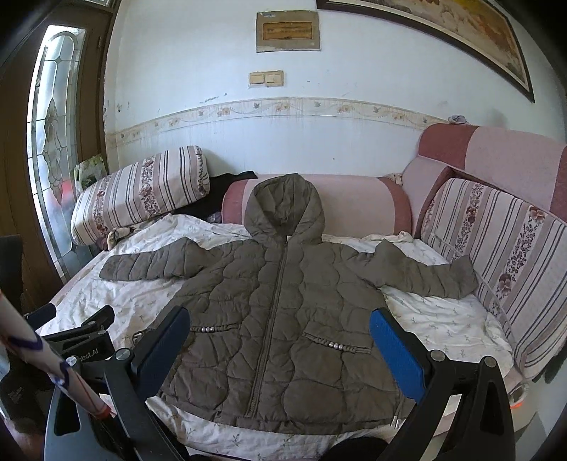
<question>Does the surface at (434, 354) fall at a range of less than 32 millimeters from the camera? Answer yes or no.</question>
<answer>no</answer>
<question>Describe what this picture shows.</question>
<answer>A hooded quilted jacket is spread out flat with its sleeves extended on a white patterned sheet, with striped cushions around it and black and blue gripper parts in the foreground.</answer>
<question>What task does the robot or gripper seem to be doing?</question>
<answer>Probably folding a jacket.</answer>
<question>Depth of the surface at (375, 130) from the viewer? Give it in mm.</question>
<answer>944 millimeters</answer>
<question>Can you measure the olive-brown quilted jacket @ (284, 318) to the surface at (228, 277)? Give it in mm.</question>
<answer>216 millimeters</answer>
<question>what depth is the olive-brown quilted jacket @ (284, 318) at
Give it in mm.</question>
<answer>449 millimeters</answer>
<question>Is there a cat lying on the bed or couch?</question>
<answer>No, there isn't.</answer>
